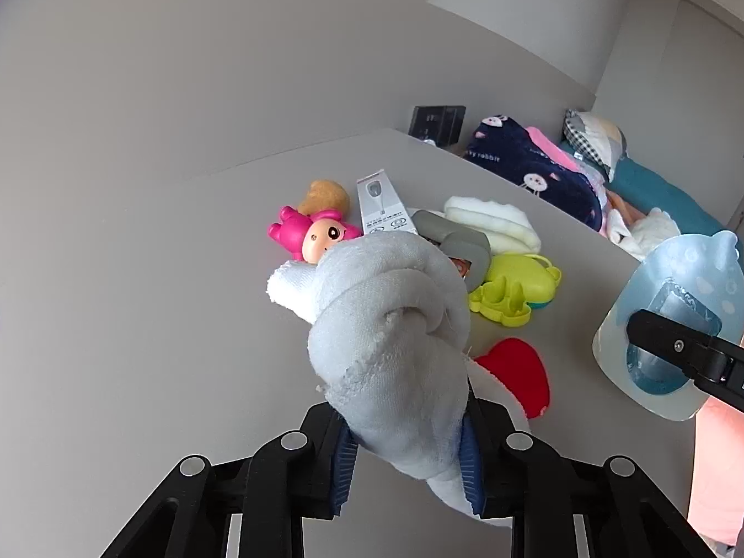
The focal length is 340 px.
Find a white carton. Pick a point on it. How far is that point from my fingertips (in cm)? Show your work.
Where the fingertips would meet: at (409, 390), depth ≈ 13.1 cm
White carton: at (380, 210), depth ≈ 19.8 cm
Forward = object depth - fingertip depth = 19.8 - 13.1 = 6.7 cm
Right of the fingertips ≈ -1.8 cm
Down from the fingertips ≈ -8.9 cm
Distance = √(forward² + right² + down²) = √(6.7² + (-1.8)² + (-8.9)²) = 11.3 cm
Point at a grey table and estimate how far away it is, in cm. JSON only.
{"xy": [132, 337], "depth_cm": 14.6}
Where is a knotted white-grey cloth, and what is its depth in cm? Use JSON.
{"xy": [391, 331], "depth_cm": 8.4}
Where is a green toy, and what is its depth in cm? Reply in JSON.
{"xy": [513, 287], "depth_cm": 21.1}
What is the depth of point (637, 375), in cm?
14.9
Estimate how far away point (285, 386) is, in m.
0.156
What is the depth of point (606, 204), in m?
0.992
